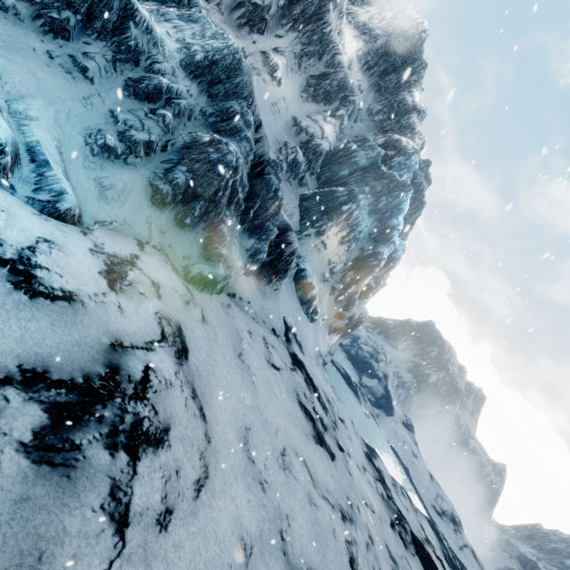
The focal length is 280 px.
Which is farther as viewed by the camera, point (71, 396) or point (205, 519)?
point (205, 519)

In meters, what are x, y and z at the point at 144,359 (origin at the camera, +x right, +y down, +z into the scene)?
(-2.27, 1.21, 4.62)

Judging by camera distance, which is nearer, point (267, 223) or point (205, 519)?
point (205, 519)

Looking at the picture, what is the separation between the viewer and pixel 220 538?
13.8 ft

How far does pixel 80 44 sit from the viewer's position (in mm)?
6379

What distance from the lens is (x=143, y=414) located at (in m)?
3.93

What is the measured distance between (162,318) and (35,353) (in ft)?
7.78

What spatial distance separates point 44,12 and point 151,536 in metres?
9.42

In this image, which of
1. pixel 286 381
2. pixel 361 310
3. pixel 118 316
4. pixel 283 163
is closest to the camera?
pixel 118 316

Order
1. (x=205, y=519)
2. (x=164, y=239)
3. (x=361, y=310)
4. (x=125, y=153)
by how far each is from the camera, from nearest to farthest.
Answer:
(x=205, y=519) → (x=125, y=153) → (x=164, y=239) → (x=361, y=310)

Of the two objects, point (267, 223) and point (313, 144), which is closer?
point (267, 223)

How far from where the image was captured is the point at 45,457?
2.82 metres

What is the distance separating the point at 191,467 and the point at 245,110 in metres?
10.4

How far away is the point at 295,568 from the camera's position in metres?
5.29

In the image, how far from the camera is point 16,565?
2273 millimetres

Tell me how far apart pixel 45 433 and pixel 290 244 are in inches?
445

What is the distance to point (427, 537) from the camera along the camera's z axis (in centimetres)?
2086

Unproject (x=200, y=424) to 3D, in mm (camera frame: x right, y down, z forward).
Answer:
(-1511, 2503, 5117)

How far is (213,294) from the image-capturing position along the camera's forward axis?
31.3ft

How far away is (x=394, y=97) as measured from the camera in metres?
32.0

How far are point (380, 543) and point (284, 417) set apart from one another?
6.48 m

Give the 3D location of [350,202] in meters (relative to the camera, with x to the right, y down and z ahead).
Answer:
(4.90, -6.16, 21.31)

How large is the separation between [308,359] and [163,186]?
12682mm
